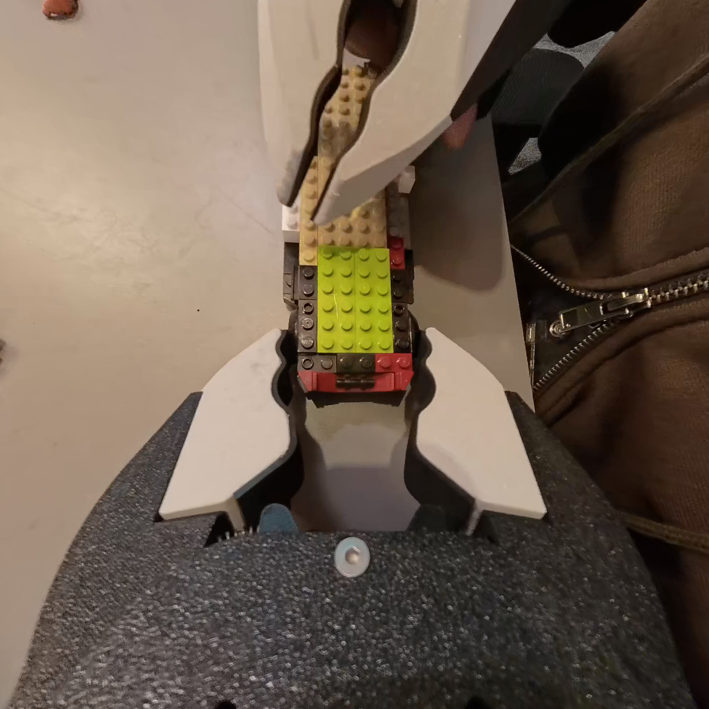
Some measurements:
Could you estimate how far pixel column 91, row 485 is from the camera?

about 0.123m

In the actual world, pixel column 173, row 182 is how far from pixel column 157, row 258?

about 0.043m

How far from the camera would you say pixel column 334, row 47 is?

about 0.084m

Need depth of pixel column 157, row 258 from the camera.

about 0.146m

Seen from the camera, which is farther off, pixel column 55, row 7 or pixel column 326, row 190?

pixel column 55, row 7

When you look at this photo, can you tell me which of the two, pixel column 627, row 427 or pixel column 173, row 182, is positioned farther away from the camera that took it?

pixel column 173, row 182

